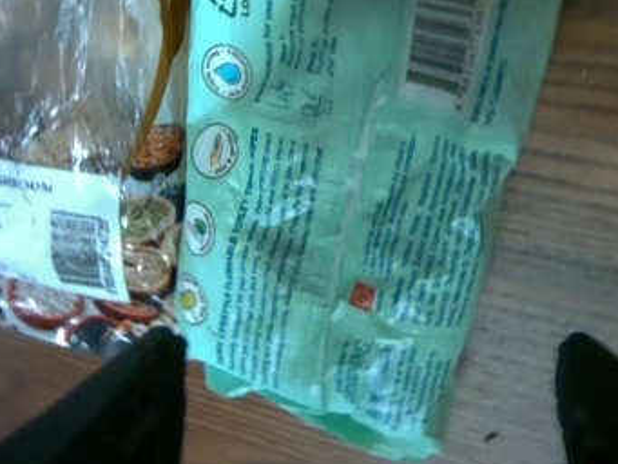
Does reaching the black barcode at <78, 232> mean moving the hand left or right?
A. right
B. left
B
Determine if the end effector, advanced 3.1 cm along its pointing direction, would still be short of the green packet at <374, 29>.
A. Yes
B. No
A
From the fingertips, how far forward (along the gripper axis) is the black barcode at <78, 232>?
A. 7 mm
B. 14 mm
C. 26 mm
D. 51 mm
D
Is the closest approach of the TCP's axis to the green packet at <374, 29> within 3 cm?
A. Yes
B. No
B
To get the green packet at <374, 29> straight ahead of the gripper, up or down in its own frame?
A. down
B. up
B
